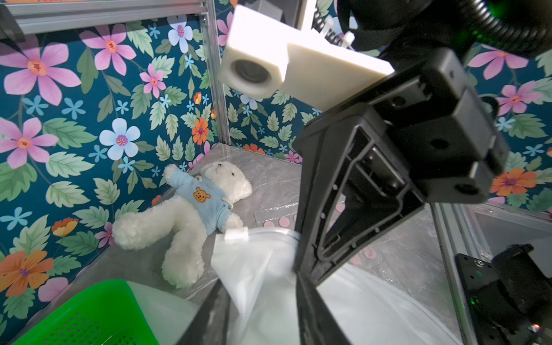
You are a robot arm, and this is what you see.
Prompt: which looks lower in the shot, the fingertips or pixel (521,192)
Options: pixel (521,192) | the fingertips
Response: the fingertips

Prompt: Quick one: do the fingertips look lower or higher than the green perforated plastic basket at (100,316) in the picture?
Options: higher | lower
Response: higher

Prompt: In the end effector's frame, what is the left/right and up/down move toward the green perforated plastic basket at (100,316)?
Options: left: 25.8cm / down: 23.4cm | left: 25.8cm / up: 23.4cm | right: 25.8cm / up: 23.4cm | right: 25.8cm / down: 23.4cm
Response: left: 25.8cm / down: 23.4cm

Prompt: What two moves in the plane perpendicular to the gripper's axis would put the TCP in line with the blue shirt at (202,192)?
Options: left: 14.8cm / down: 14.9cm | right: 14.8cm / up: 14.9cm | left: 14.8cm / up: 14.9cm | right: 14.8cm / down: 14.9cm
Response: left: 14.8cm / down: 14.9cm

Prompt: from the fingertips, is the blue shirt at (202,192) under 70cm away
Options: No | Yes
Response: Yes

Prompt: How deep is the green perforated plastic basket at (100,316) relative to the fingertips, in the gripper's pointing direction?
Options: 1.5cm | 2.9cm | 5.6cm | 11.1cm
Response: 11.1cm

